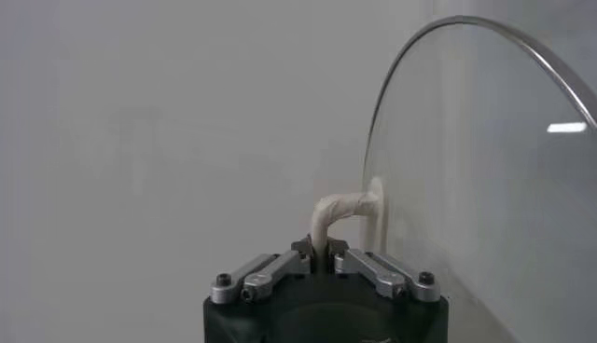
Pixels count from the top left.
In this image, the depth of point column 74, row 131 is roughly 57 cm.
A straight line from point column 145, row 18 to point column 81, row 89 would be 18 cm long.
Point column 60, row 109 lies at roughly 57 cm from the camera.
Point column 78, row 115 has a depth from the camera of 57 cm.
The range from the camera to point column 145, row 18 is 54 cm.
